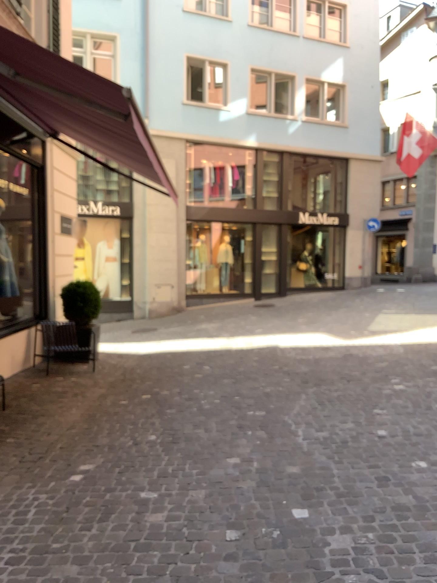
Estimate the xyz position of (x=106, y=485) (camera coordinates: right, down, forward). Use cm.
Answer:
(-75, 130, 327)

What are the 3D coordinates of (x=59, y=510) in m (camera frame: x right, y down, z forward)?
(-0.96, 1.32, 2.94)

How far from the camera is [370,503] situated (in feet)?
9.24

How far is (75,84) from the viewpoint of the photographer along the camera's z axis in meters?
3.56

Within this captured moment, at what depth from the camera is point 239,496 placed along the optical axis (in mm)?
3000

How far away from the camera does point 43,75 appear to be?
3604 millimetres

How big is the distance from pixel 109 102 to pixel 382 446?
3265 millimetres

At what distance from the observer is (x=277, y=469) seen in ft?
11.1

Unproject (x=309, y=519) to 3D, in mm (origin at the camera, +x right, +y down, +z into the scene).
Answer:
(492, 1251, 2678)

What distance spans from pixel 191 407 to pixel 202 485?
176cm

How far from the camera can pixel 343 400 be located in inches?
192

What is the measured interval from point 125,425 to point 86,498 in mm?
1445

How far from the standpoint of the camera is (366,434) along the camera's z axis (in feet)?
13.0

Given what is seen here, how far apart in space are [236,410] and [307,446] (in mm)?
1113

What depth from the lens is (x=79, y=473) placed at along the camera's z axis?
3486 mm

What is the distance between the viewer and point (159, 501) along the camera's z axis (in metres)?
3.00
